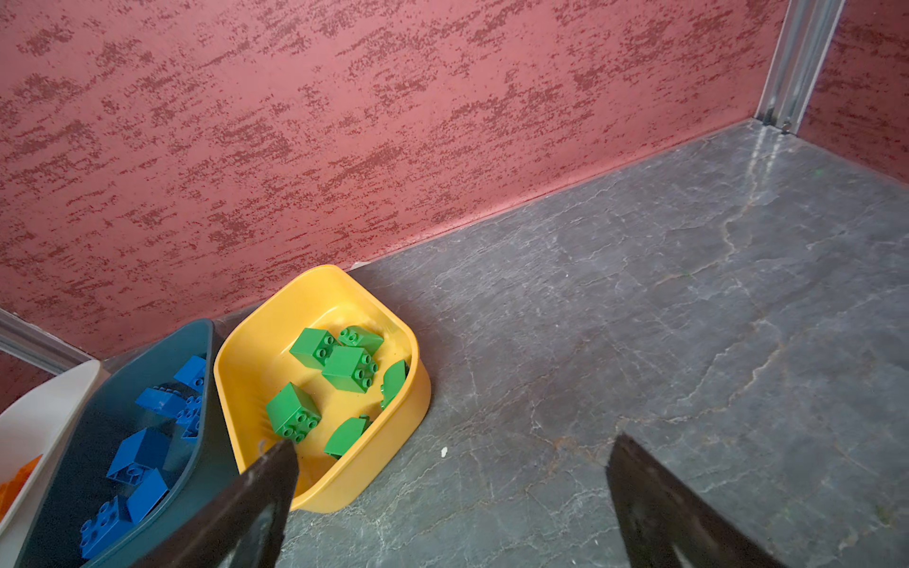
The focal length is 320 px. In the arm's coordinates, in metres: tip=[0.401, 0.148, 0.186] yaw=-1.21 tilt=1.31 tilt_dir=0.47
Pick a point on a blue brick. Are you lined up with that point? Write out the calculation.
Blue brick: pixel (140, 456)
Where the gripper would land if lowered vertically: (548, 557)
Offset right in the image ≈ -0.407 m
Offset up in the image ≈ 0.095 m
Image right, in the arm's axes = (cos(yaw), sin(yaw)) = (cos(-1.21), sin(-1.21)) = (0.353, -0.936)
Image up, in the arm's axes = (-sin(yaw), cos(yaw)) = (0.936, 0.353)
Move = offset right × image right + offset up × image up = -0.407 × (0.353, -0.936) + 0.095 × (0.936, 0.353) = (-0.055, 0.414) m
Target = tip + move = (0.401, 0.148) + (-0.055, 0.414) = (0.346, 0.562) m
Length of the move = √((-0.055)² + 0.414²) = 0.418 m
Lined up (within 0.02 m)? 0.418 ≥ 0.02, so no
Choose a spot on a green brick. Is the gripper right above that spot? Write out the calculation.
Green brick: pixel (295, 417)
Where the gripper would land if lowered vertically: (548, 557)
Offset right in the image ≈ -0.210 m
Offset up in the image ≈ 0.105 m
Image right, in the arm's axes = (cos(yaw), sin(yaw)) = (cos(-1.21), sin(-1.21)) = (0.353, -0.936)
Image up, in the arm's axes = (-sin(yaw), cos(yaw)) = (0.936, 0.353)
Move = offset right × image right + offset up × image up = -0.210 × (0.353, -0.936) + 0.105 × (0.936, 0.353) = (0.024, 0.234) m
Target = tip + move = (0.401, 0.148) + (0.024, 0.234) = (0.425, 0.382) m
Length of the move = √(0.024² + 0.234²) = 0.235 m
Lined up (within 0.02 m)? 0.235 ≥ 0.02, so no
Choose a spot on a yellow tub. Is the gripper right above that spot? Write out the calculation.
Yellow tub: pixel (323, 300)
Where the gripper would land if lowered vertically: (548, 557)
Offset right in the image ≈ -0.230 m
Offset up in the image ≈ 0.257 m
Image right, in the arm's axes = (cos(yaw), sin(yaw)) = (cos(-1.21), sin(-1.21)) = (0.353, -0.936)
Image up, in the arm's axes = (-sin(yaw), cos(yaw)) = (0.936, 0.353)
Move = offset right × image right + offset up × image up = -0.230 × (0.353, -0.936) + 0.257 × (0.936, 0.353) = (0.159, 0.306) m
Target = tip + move = (0.401, 0.148) + (0.159, 0.306) = (0.560, 0.454) m
Length of the move = √(0.159² + 0.306²) = 0.345 m
Lined up (within 0.02 m)? 0.345 ≥ 0.02, so no
